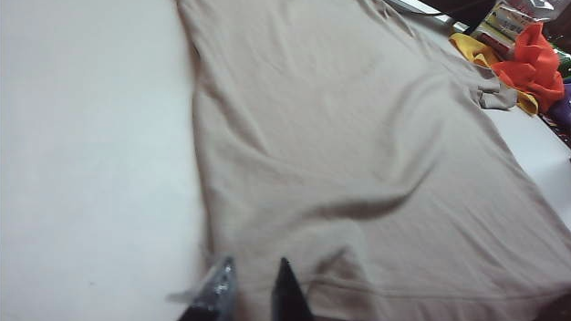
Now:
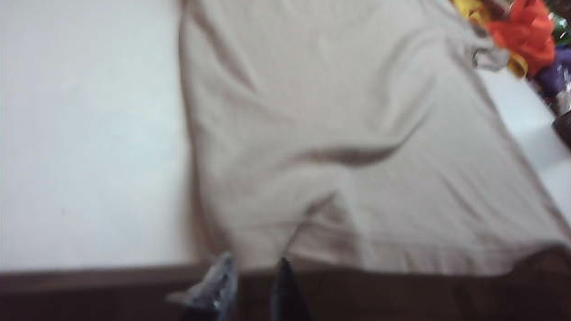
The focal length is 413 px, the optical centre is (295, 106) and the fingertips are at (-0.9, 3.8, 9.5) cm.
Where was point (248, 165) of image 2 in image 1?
[259, 226]
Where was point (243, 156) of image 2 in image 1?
[254, 218]
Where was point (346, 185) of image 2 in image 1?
[356, 239]
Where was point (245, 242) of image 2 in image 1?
[258, 303]
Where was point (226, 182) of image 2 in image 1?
[239, 245]
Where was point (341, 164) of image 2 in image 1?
[350, 218]
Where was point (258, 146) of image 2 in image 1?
[268, 206]
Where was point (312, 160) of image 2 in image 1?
[321, 217]
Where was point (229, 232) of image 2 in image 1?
[242, 294]
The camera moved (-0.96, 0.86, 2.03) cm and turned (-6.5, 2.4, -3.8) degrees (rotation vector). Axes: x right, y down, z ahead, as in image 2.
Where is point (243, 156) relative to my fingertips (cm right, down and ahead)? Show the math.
In image 1: (254, 218)
Lens distortion: small
Without the rotation = (254, 218) rotated by (6.5, -2.4, 3.8) degrees = (232, 166)
Parallax in x = 232 - 243 = -11 px
Pixels from centre = 232 - 295 = -63 px
Depth = (focal length * move right - pixels from centre * move ahead) / parallax = (413 * (-0.96) - (-63) * 2.03) / (-11) = (-396.48 - (-127.89)) / (-11) = -268.59 / (-11) = 24.4 cm
Right of the camera = (x - centre x) * depth / focal length = (243 - 295) * 24.4 / 413 = -3.1 cm
Down from the camera = (y - centre y) * depth / focal length = (156 - 106) * 24.4 / 413 = 3.0 cm
Offset = (right, down, depth) - fingertips = (-3.1, 3.0, 24.4) - (-0.9, 3.8, 9.5) = (-2.2, -0.8, 14.9) cm
Between the fingers? no
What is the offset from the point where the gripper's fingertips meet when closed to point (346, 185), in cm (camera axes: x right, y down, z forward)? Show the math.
In image 1: (356, 239)
Lens distortion: small
Without the rotation = (356, 239) rotated by (6.5, -2.4, 3.8) degrees = (330, 191)
Parallax in x = 330 - 346 = -16 px
Pixels from centre = 330 - 295 = 35 px
Depth = (focal length * move right - pixels from centre * move ahead) / parallax = (413 * (-0.96) - 35 * 2.03) / (-16) = (-396.48 - 71.05) / (-16) = -467.53 / (-16) = 29.2 cm
Right of the camera = (x - centre x) * depth / focal length = (346 - 295) * 29.2 / 413 = 3.6 cm
Down from the camera = (y - centre y) * depth / focal length = (185 - 106) * 29.2 / 413 = 5.6 cm
Offset = (right, down, depth) - fingertips = (3.6, 5.6, 29.2) - (-0.9, 3.8, 9.5) = (4.5, 1.8, 19.7) cm
Between the fingers? no
